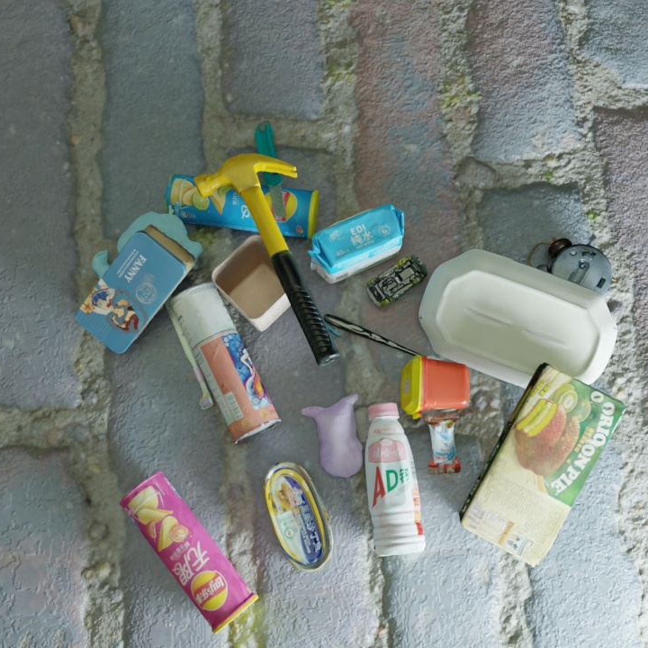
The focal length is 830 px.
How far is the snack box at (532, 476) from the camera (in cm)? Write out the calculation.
Opposite edges: (585, 384), (496, 546)
Actual span ≈ 23.9 cm
Apparent span = √((585 − 496)² + (546 − 384)²) = 185 px
Depth = focal length × actual span / apparent span = 830 × 23.9 / 185 = 107.2 cm
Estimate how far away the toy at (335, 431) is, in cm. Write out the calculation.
Opposite edges: (345, 396), (345, 477)
Actual span ≈ 11.1 cm
Apparent span = 477 − 396 = 81 px
Depth = focal length × actual span / apparent span = 830 × 11.1 / 81 = 113.7 cm
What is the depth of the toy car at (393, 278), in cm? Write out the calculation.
Opposite edges: (370, 298), (423, 263)
Actual span ≈ 9.0 cm
Apparent span = √((423 − 370)² + (298 − 263)²) = 64 px
Depth = focal length × actual span / apparent span = 830 × 9.0 / 64 = 116.7 cm
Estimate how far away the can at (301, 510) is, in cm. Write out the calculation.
Opposite edges: (277, 464), (319, 569)
Actual span ≈ 15.0 cm
Apparent span = √((319 − 277)² + (569 − 464)²) = 113 px
Depth = focal length × actual span / apparent span = 830 × 15.0 / 113 = 110.2 cm
